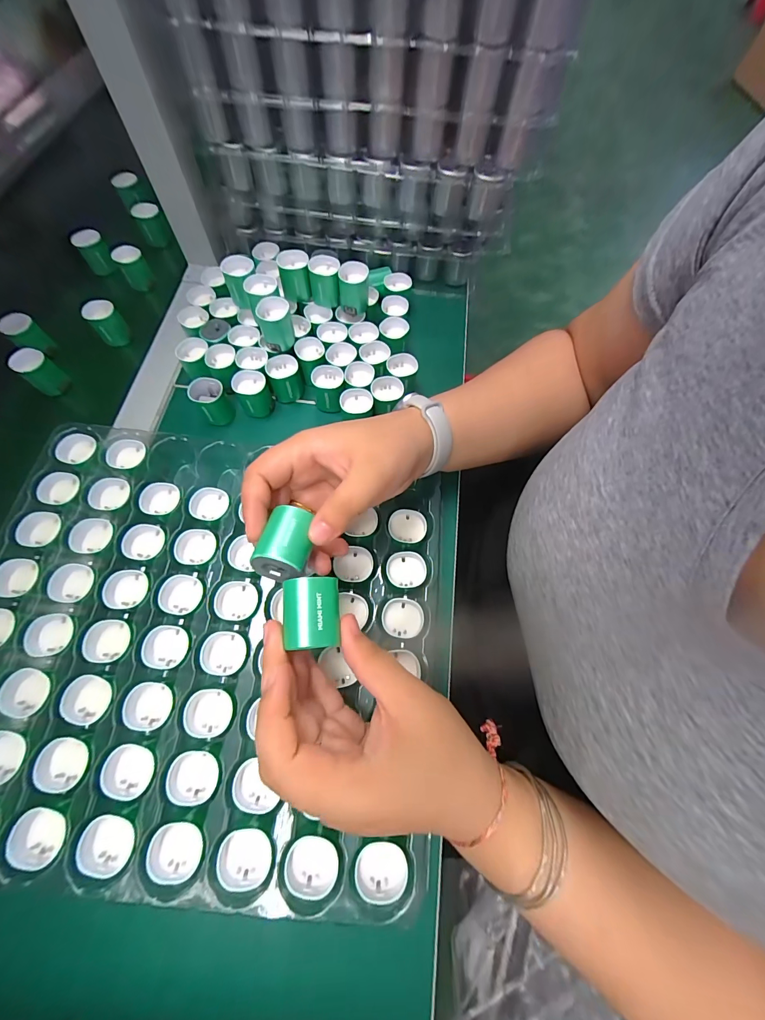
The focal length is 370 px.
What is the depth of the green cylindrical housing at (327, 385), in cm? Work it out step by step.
Opposite edges: (327, 364), (327, 412)
Actual size ~ 4.7 cm
Apparent size = 412 - 364 = 48 px
Depth = focal length * actual size / apparent size = 370 * 4.7 / 48 = 36.2 cm
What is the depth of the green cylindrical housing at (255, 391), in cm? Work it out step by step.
Opposite edges: (252, 370), (252, 417)
Actual size ~ 4.5 cm
Apparent size = 417 - 370 = 47 px
Depth = focal length * actual size / apparent size = 370 * 4.5 / 47 = 35.4 cm
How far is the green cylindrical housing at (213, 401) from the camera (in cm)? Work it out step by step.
Opposite edges: (193, 380), (231, 423)
Actual size ~ 5.4 cm
Apparent size = sqrt((231 - 193)**2 + (423 - 380)**2) = 57 px
Depth = focal length * actual size / apparent size = 370 * 5.4 / 57 = 35.1 cm
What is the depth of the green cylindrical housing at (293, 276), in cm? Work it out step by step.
Opposite edges: (291, 249), (295, 302)
Actual size ~ 5.4 cm
Apparent size = sqrt((295 - 291)**2 + (302 - 249)**2) = 53 px
Depth = focal length * actual size / apparent size = 370 * 5.4 / 53 = 37.7 cm
